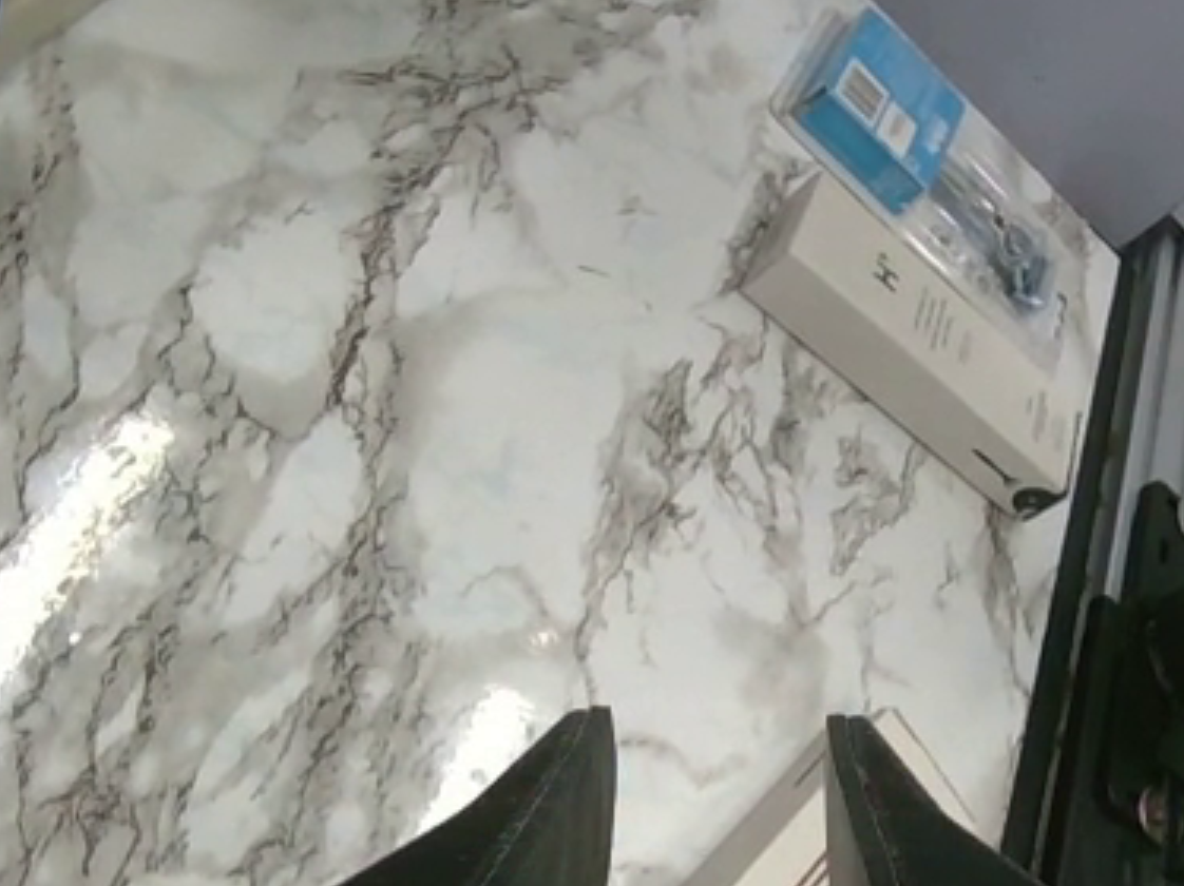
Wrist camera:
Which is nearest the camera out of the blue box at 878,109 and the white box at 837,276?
The white box is nearer the lens.
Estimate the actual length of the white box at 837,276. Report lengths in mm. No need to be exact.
170mm, roughly.
